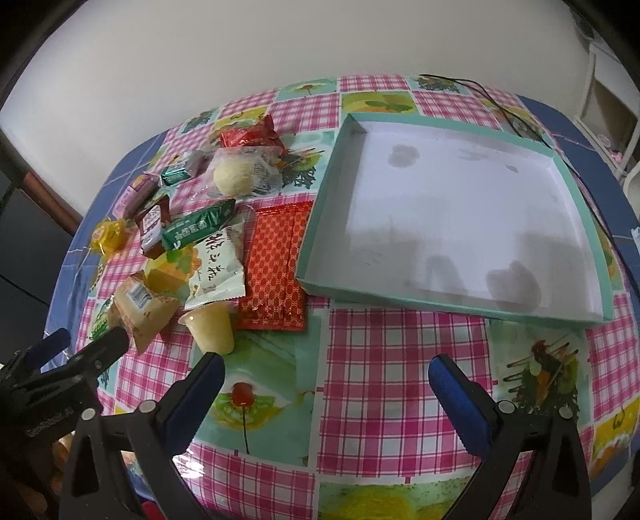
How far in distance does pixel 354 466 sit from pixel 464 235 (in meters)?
0.20

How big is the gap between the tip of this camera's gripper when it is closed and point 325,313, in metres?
0.06

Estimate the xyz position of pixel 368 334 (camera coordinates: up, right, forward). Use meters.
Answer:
(-0.038, 0.032, 0.176)

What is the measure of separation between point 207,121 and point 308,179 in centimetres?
34.3

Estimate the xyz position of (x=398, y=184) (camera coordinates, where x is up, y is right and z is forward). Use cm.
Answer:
(9.7, 7.3, 22.5)

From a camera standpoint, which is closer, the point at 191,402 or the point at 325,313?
the point at 191,402

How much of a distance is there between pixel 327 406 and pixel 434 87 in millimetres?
502

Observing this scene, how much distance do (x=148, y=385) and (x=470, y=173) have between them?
0.41m

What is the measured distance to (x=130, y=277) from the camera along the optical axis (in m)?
0.21

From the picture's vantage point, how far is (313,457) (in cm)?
13.6

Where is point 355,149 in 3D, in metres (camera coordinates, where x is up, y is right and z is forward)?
(0.154, 0.036, 0.256)

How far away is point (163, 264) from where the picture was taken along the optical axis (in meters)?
0.25

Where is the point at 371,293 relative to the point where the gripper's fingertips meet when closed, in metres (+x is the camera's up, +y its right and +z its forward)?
(0.029, 0.029, 0.027)

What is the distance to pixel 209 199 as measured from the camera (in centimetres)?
28.0

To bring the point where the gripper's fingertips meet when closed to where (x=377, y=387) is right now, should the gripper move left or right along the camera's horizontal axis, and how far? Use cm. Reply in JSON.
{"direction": "right", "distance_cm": 3.5}

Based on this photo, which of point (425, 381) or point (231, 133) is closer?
point (425, 381)

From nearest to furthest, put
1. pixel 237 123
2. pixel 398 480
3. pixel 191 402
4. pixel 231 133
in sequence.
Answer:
pixel 191 402, pixel 398 480, pixel 231 133, pixel 237 123

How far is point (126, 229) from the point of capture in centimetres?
30.8

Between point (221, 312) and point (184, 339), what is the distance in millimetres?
65

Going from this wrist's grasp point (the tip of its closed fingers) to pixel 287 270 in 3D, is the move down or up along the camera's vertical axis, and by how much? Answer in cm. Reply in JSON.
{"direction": "up", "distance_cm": 4.6}

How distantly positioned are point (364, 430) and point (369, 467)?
0.03 m

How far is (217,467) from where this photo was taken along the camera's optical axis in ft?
0.45

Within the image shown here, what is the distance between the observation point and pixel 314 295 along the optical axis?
189 mm

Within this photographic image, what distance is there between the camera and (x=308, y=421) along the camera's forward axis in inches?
5.92

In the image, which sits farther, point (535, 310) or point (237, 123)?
point (237, 123)

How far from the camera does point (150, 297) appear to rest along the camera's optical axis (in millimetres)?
189

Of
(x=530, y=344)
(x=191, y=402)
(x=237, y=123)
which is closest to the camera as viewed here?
(x=191, y=402)
